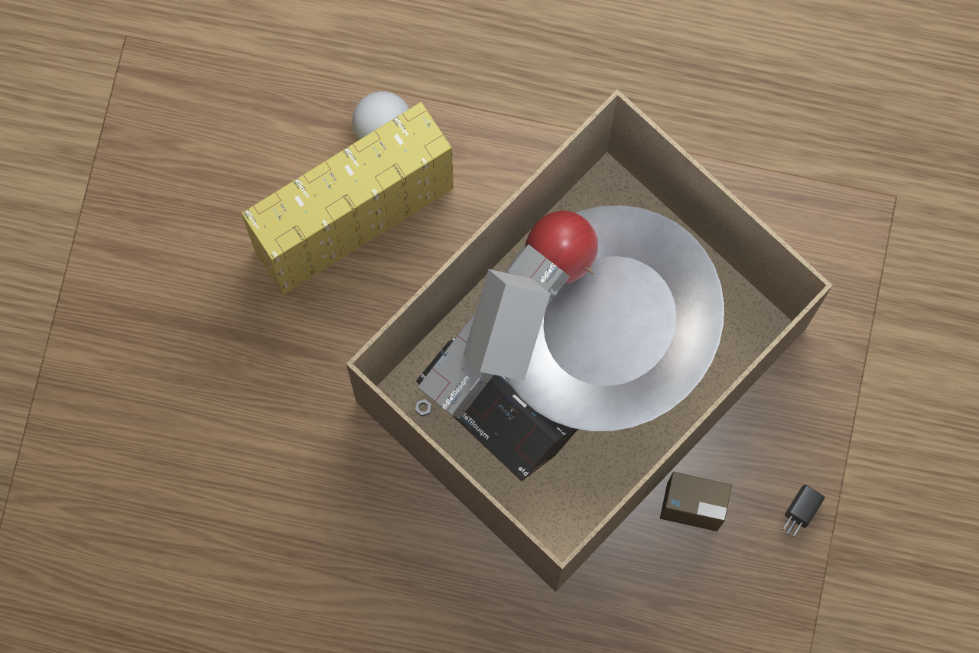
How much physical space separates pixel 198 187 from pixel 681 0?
45.57 inches

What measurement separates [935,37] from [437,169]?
1.284 m

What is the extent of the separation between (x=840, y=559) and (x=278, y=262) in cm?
123.4

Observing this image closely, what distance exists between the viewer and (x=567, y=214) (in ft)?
8.826

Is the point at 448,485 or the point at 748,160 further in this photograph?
the point at 748,160

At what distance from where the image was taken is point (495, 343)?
2.586 m

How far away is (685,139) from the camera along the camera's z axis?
3.740 meters

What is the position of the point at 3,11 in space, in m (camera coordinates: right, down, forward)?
(-0.714, -0.462, 3.774)

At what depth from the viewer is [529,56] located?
12.350ft

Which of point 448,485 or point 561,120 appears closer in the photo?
point 448,485

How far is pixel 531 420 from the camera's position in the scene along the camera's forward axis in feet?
8.801

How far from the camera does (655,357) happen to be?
269.3 centimetres

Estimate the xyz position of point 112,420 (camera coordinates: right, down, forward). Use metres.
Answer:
(-0.410, 0.103, 2.799)

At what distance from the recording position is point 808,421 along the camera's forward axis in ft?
9.194

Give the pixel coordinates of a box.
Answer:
[351, 198]

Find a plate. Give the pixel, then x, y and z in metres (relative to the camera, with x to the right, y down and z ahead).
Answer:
(626, 326), at (0.145, 0.000, 2.711)

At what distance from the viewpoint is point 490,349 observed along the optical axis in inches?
101.81

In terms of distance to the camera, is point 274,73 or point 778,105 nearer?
point 274,73

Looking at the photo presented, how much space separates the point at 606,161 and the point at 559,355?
261 mm
